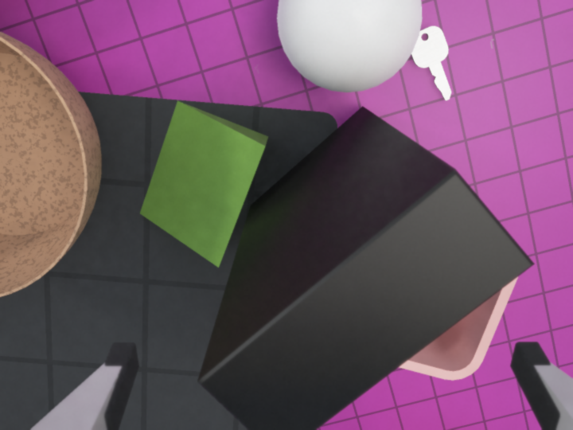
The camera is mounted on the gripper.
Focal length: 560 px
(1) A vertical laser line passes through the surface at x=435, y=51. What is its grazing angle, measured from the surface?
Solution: 90°
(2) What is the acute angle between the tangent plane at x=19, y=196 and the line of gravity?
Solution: 90°
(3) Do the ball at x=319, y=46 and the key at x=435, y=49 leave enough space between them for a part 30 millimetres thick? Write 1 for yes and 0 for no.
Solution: 0
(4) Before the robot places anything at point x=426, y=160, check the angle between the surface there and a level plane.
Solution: 90°
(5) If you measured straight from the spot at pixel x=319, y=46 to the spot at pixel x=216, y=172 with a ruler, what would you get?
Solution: 89 millimetres
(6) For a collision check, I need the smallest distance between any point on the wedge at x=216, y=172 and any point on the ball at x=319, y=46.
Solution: 38 millimetres
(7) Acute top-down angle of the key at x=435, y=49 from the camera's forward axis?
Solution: 27°
